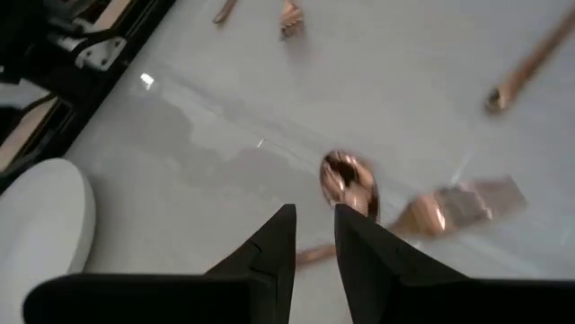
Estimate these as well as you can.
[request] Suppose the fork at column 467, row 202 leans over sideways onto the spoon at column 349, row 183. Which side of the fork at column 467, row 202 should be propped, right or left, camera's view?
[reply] left
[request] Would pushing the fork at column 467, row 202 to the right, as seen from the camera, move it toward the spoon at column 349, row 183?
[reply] no
